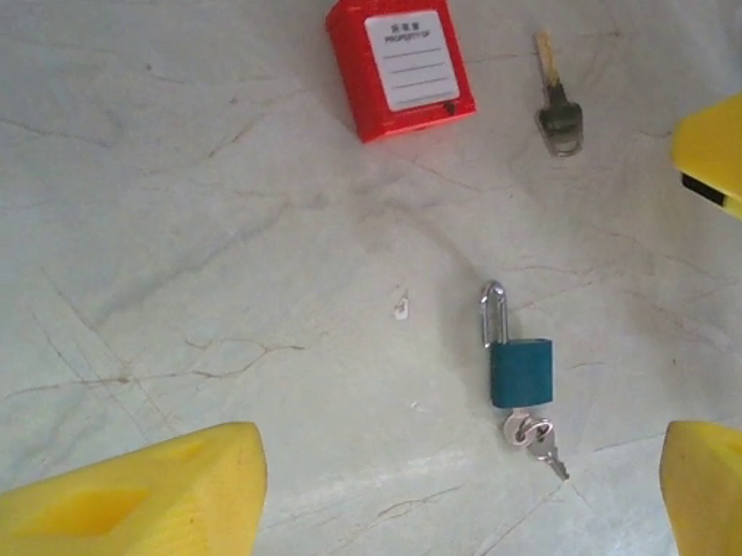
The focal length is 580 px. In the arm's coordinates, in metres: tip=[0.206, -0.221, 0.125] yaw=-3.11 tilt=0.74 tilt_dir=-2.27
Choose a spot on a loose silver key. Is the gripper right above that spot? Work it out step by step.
Loose silver key: pixel (557, 118)
Where the gripper would land: (284, 368)
Gap right in the picture ≈ 0.110 m
Gap up in the picture ≈ 0.097 m
Picture right, in the arm's axes = (cos(yaw), sin(yaw)) = (cos(-3.11), sin(-3.11)) = (-1.000, -0.032)
Picture up, in the arm's axes = (-sin(yaw), cos(yaw)) = (0.032, -1.000)
Move = gap right × picture right + gap up × picture up = 0.110 × (-1.000, -0.032) + 0.097 × (0.032, -1.000) = (-0.107, -0.101) m
Goal = tip + move = (0.206, -0.221) + (-0.107, -0.101) = (0.099, -0.322) m
Distance to move = √((-0.107)² + (-0.101)²) = 0.147 m
Lined up (within 0.02 m)? 0.147 ≥ 0.02, so no
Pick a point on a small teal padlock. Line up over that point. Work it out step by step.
Small teal padlock: pixel (521, 370)
Where the gripper would land: (284, 368)
Gap right in the picture ≈ 0.086 m
Gap up in the picture ≈ -0.006 m
Picture right, in the arm's axes = (cos(yaw), sin(yaw)) = (cos(-3.11), sin(-3.11)) = (-1.000, -0.032)
Picture up, in the arm's axes = (-sin(yaw), cos(yaw)) = (0.032, -1.000)
Move = gap right × picture right + gap up × picture up = 0.086 × (-1.000, -0.032) + (-0.006) × (0.032, -1.000) = (-0.086, 0.003) m
Goal = tip + move = (0.206, -0.221) + (-0.086, 0.003) = (0.120, -0.218) m
Distance to move = √((-0.086)² + 0.003²) = 0.086 m
Lined up before the move (within 0.02 m)? 0.086 ≥ 0.02, so no
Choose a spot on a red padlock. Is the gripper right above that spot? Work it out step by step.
Red padlock: pixel (401, 62)
Where the gripper would land: (284, 368)
Gap right in the picture ≈ 0.029 m
Gap up in the picture ≈ 0.099 m
Picture right, in the arm's axes = (cos(yaw), sin(yaw)) = (cos(-3.11), sin(-3.11)) = (-1.000, -0.032)
Picture up, in the arm's axes = (-sin(yaw), cos(yaw)) = (0.032, -1.000)
Move = gap right × picture right + gap up × picture up = 0.029 × (-1.000, -0.032) + 0.099 × (0.032, -1.000) = (-0.026, -0.100) m
Goal = tip + move = (0.206, -0.221) + (-0.026, -0.100) = (0.180, -0.321) m
Distance to move = √((-0.026)² + (-0.100)²) = 0.103 m
Lined up (within 0.02 m)? 0.103 ≥ 0.02, so no
